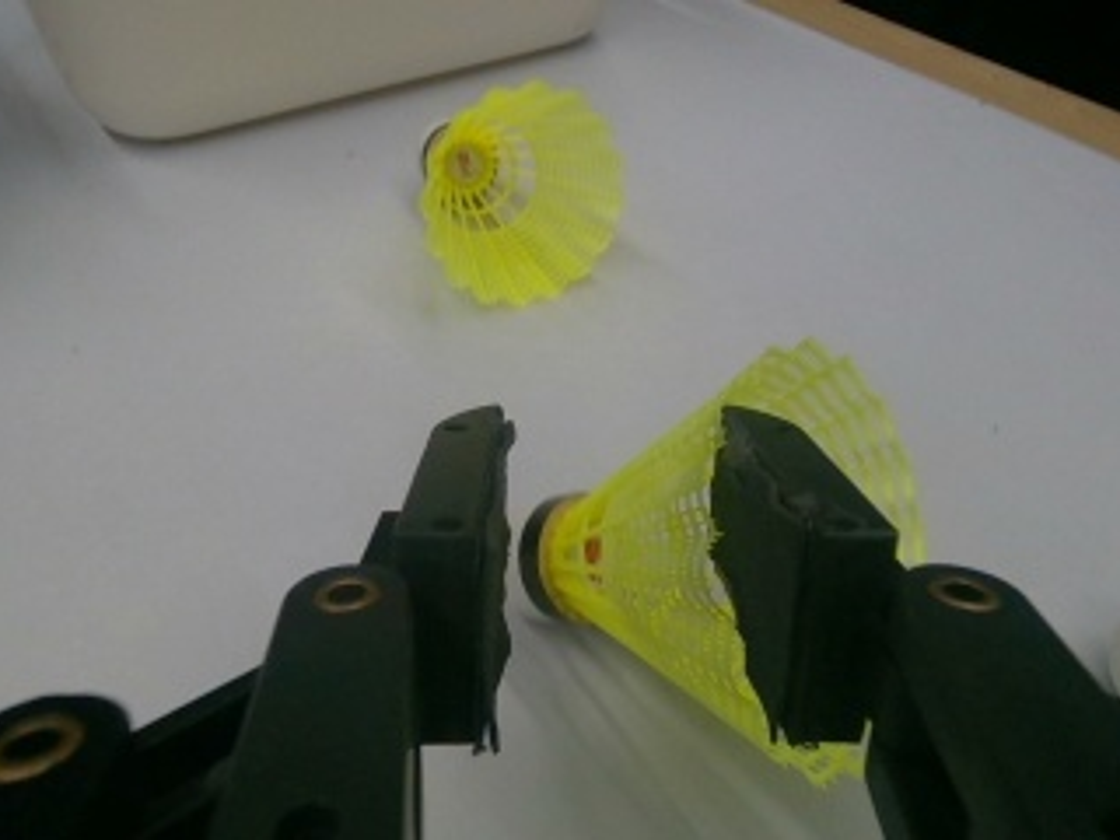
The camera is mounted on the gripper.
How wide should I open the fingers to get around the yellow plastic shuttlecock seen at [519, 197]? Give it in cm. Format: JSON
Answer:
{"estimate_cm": 6.3}
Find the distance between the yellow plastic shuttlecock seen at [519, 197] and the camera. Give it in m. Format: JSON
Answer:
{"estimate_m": 0.251}
